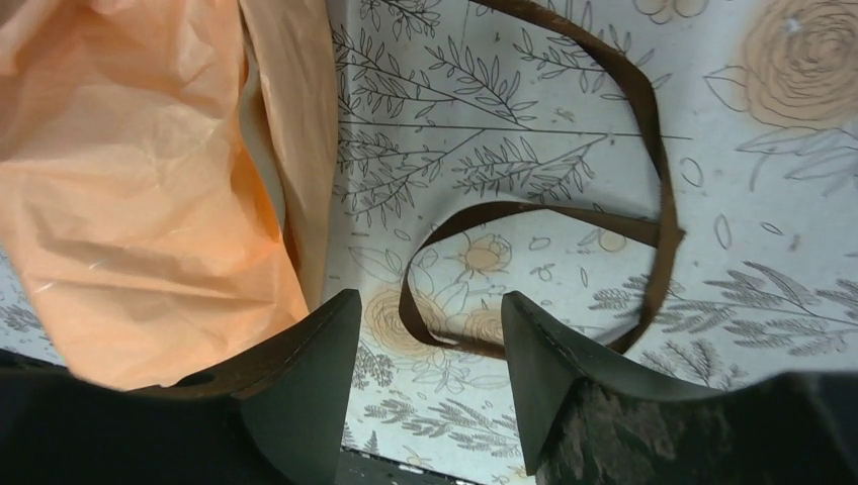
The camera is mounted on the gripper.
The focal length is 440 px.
Question: find the forward offset of the thin dark brown ribbon from the fingertips along the tool axis
Report lengths in centimeters. Reply in plain English.
Answer: Around 1.9 cm forward.

Question: Is the paper @ 141,236 at a distance of less than 20 cm from the tips of the gripper fingers?
Answer: Yes.

Question: sideways move needed to align with the thin dark brown ribbon in centimeters? Reply in plain English.
Answer: It comes to 8.0 cm right.

